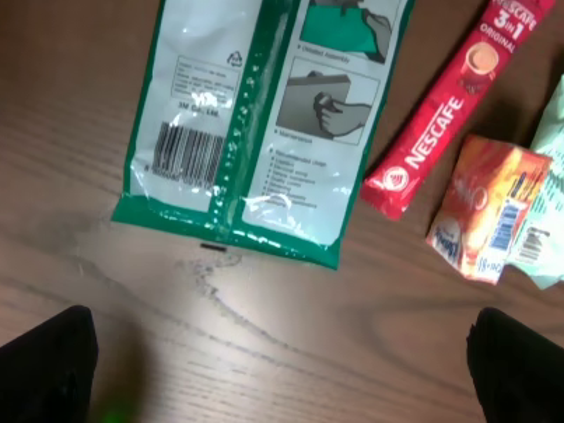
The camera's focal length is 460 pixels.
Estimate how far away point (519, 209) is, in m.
0.238
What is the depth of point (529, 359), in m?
0.074
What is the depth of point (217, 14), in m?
0.243
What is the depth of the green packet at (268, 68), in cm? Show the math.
Physical span ≈ 13.1 cm
Edges: (153, 43), (385, 94)
Span in pixels = √((385 − 153)² + (94 − 43)²) = 238 px
Depth = focal length × physical span ÷ span in pixels = 460 × 13.1 ÷ 238 = 25.3 cm
